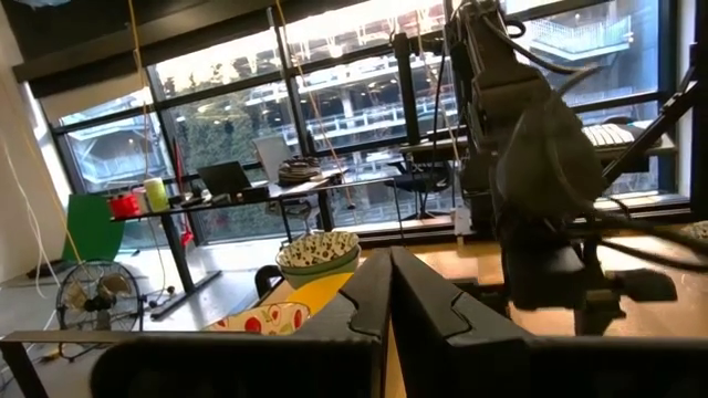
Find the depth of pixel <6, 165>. 332 centimetres.
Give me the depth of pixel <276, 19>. 313 centimetres.
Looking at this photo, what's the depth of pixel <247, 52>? 330 centimetres.
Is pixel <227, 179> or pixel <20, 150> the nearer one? Pixel <227, 179>.
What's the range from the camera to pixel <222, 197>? 238 centimetres.
